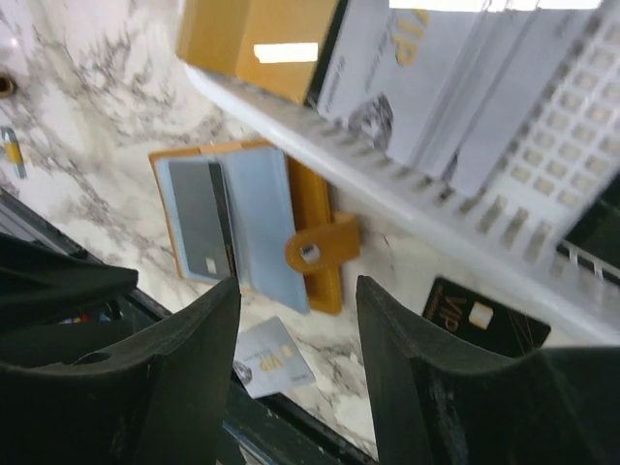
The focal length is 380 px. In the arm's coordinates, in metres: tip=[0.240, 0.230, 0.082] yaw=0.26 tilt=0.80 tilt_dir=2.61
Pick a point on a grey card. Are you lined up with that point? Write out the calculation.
Grey card: pixel (269, 365)
Spot straight below the gripper: (376, 237)
Error right in the image ≈ -0.086 m
Error up in the image ≈ -0.122 m
Image right, in the arm's axes = (cos(yaw), sin(yaw)) = (cos(0.26), sin(0.26)) = (0.966, 0.257)
Image up, in the arm's axes = (-sin(yaw), cos(yaw)) = (-0.257, 0.966)
Move = error right × image right + error up × image up = -0.086 × (0.966, 0.257) + (-0.122) × (-0.257, 0.966) = (-0.052, -0.140) m
New position = tip + move = (0.240, 0.230) + (-0.052, -0.140) = (0.188, 0.090) m
Length of the move = √((-0.052)² + (-0.140)²) = 0.149 m
Lined up (within 0.02 m)? 0.149 ≥ 0.02, so no
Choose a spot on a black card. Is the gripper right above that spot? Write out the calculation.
Black card: pixel (489, 325)
Spot straight below the gripper: (376, 237)
Error right in the image ≈ 0.060 m
Error up in the image ≈ -0.034 m
Image right, in the arm's axes = (cos(yaw), sin(yaw)) = (cos(0.26), sin(0.26)) = (0.966, 0.257)
Image up, in the arm's axes = (-sin(yaw), cos(yaw)) = (-0.257, 0.966)
Move = error right × image right + error up × image up = 0.060 × (0.966, 0.257) + (-0.034) × (-0.257, 0.966) = (0.067, -0.017) m
New position = tip + move = (0.240, 0.230) + (0.067, -0.017) = (0.307, 0.213) m
Length of the move = √(0.067² + (-0.017)²) = 0.069 m
Lined up (within 0.02 m)? 0.069 ≥ 0.02, so no
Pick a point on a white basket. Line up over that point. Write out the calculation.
White basket: pixel (505, 232)
Spot straight below the gripper: (376, 237)
Error right in the image ≈ 0.063 m
Error up in the image ≈ 0.019 m
Image right, in the arm's axes = (cos(yaw), sin(yaw)) = (cos(0.26), sin(0.26)) = (0.966, 0.257)
Image up, in the arm's axes = (-sin(yaw), cos(yaw)) = (-0.257, 0.966)
Move = error right × image right + error up × image up = 0.063 × (0.966, 0.257) + 0.019 × (-0.257, 0.966) = (0.056, 0.035) m
New position = tip + move = (0.240, 0.230) + (0.056, 0.035) = (0.296, 0.265) m
Length of the move = √(0.056² + 0.035²) = 0.066 m
Lined up before the move (within 0.02 m)? 0.066 ≥ 0.02, so no
